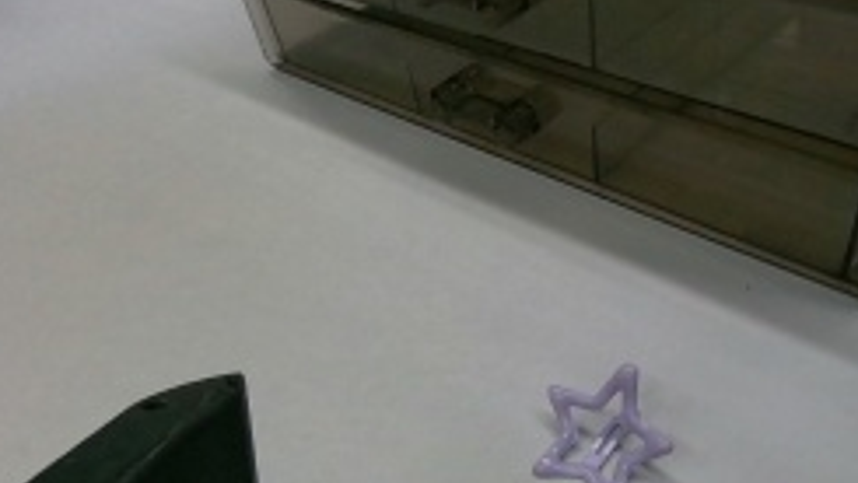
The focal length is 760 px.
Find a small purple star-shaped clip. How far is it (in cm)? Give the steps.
Position in the image: (628, 442)
Opposite edges: (557, 478), (636, 389)
Size in pixels = sqrt((636 - 557)^2 + (478 - 389)^2) = 119 px
Real size: about 2.5 cm
Distance = focal length * real size / size in pixels = 760 * 2.5 / 119 = 16.0 cm
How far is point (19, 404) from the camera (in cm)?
18.6
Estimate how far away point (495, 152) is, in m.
0.232
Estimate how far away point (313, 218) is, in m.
0.223
